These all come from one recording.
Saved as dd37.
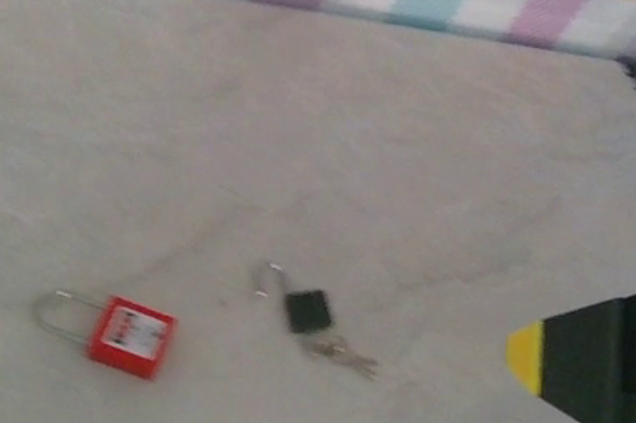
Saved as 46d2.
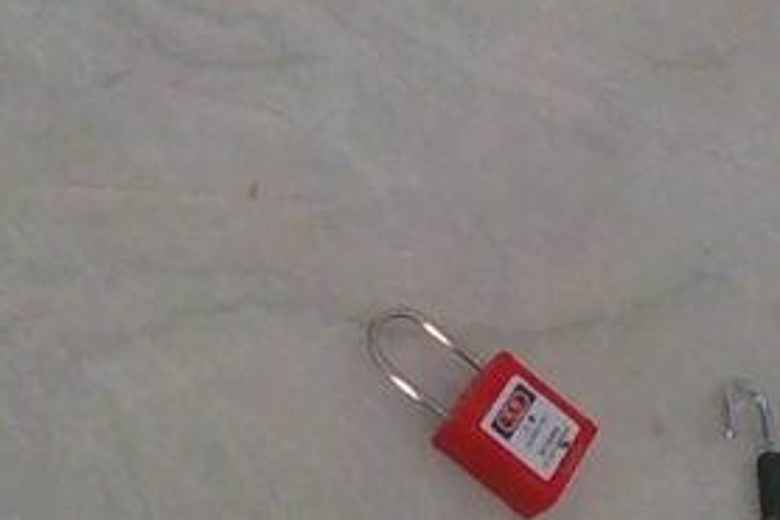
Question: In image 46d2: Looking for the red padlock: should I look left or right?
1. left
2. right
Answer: 2

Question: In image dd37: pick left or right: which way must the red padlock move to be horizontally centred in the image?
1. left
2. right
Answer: 2

